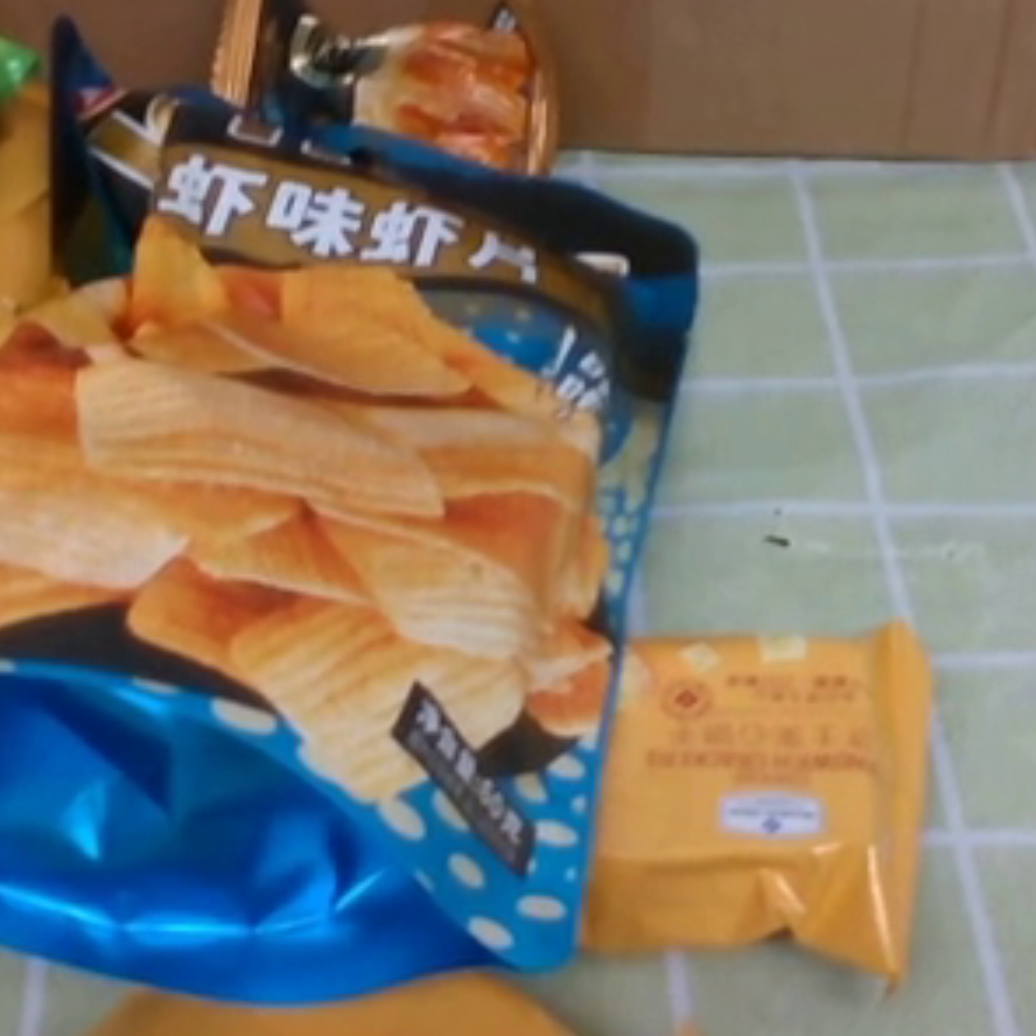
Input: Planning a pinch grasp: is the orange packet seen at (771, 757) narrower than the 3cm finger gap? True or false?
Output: false
